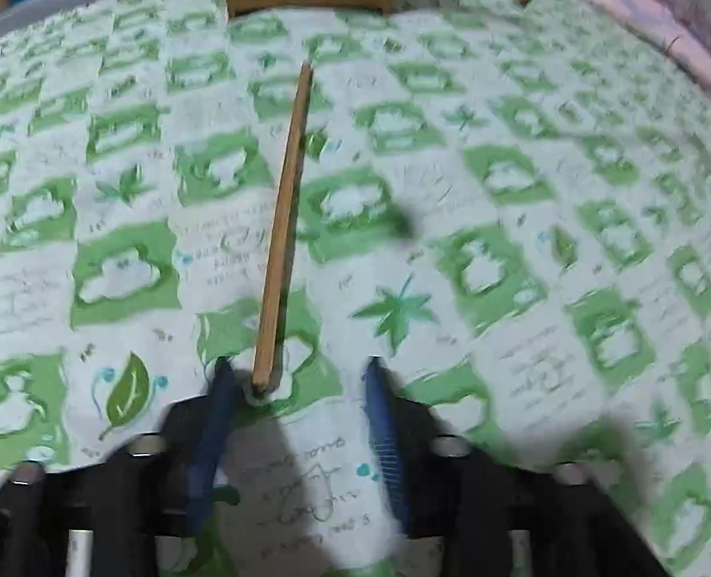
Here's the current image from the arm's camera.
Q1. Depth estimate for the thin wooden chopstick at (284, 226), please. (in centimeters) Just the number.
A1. 15.7

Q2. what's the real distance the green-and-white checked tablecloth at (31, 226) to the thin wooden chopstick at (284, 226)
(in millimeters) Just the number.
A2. 120

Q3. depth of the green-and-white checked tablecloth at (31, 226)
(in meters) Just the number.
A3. 0.143

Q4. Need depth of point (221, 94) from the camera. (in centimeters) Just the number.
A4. 20.4

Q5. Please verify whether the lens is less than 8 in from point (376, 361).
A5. yes

